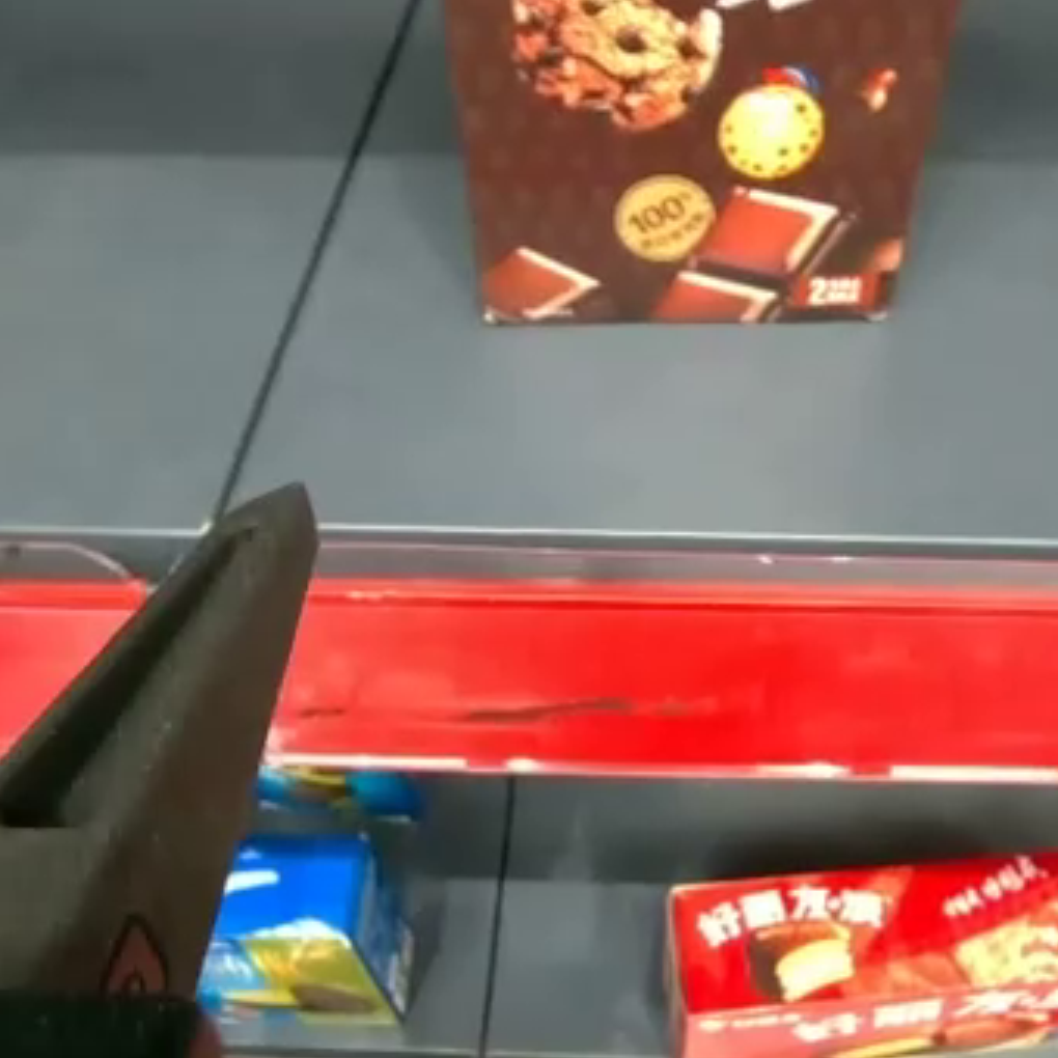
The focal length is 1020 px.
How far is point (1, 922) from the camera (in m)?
0.066
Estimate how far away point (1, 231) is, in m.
0.257
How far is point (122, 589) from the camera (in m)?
0.191
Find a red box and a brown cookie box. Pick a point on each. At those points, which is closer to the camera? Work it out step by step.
Red box: pixel (854, 969), depth ~ 43.2 cm
Brown cookie box: pixel (599, 76), depth ~ 18.7 cm
Comparison: 18.7 < 43.2
Answer: brown cookie box
